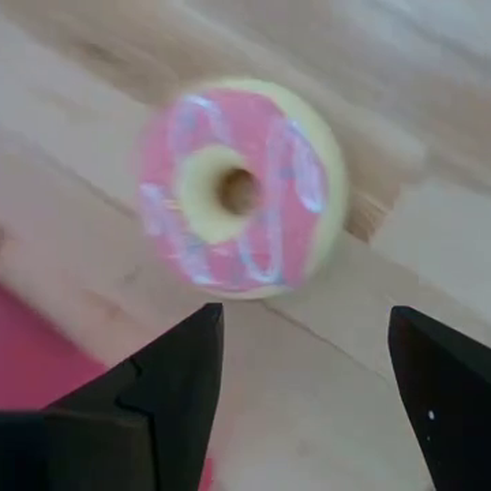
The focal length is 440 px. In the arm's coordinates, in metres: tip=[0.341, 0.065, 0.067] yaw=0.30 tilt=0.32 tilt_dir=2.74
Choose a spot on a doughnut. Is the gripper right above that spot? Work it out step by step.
Doughnut: pixel (243, 176)
Going straight down, the gripper lands at: (339, 264)
Offset right in the image ≈ -0.034 m
Offset up in the image ≈ 0.036 m
Image right, in the arm's axes = (cos(yaw), sin(yaw)) = (cos(0.30), sin(0.30)) = (0.955, 0.296)
Image up, in the arm's axes = (-sin(yaw), cos(yaw)) = (-0.296, 0.955)
Move = offset right · image right + offset up · image up = -0.034 · (0.955, 0.296) + 0.036 · (-0.296, 0.955) = (-0.043, 0.024) m
Goal = tip + move = (0.341, 0.065) + (-0.043, 0.024) = (0.298, 0.089) m
Length of the move = √((-0.043)² + 0.024²) = 0.049 m
Lined up (within 0.02 m)? 0.049 ≥ 0.02, so no
